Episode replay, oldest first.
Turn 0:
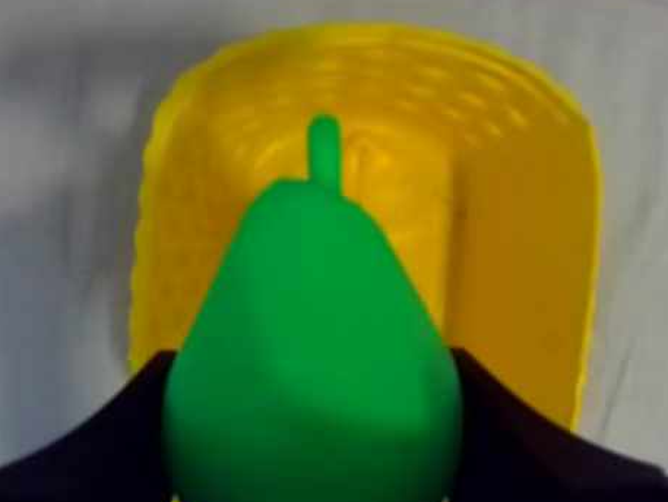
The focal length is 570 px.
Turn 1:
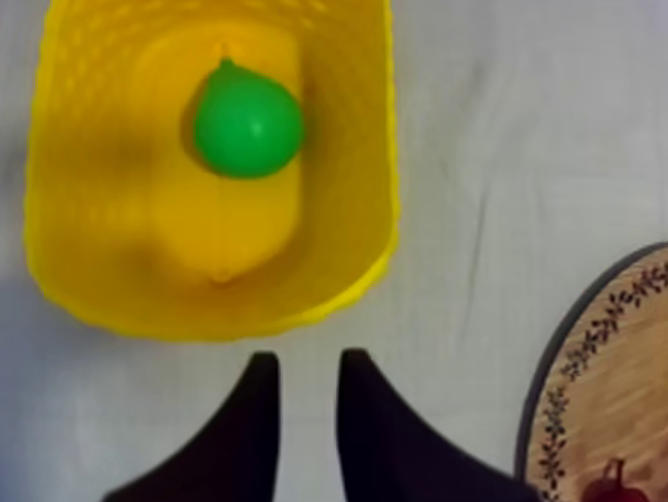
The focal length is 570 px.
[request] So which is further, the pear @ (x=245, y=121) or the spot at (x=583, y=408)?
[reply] the spot at (x=583, y=408)
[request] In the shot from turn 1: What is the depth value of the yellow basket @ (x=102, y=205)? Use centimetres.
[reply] 33.0 centimetres
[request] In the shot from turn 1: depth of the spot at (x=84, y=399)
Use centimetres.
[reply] 37.2 centimetres
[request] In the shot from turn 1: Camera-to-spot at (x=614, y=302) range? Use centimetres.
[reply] 39.7 centimetres
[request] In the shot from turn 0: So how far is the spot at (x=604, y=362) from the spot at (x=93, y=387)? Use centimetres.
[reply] 33.8 centimetres
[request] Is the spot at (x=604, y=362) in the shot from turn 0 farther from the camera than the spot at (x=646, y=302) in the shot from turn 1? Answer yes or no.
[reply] no
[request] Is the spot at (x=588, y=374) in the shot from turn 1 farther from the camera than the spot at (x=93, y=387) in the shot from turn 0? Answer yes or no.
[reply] yes
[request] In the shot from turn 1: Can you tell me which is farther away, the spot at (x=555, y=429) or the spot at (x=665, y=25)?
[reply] the spot at (x=665, y=25)
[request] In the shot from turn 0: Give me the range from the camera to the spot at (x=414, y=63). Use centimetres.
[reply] 24.9 centimetres
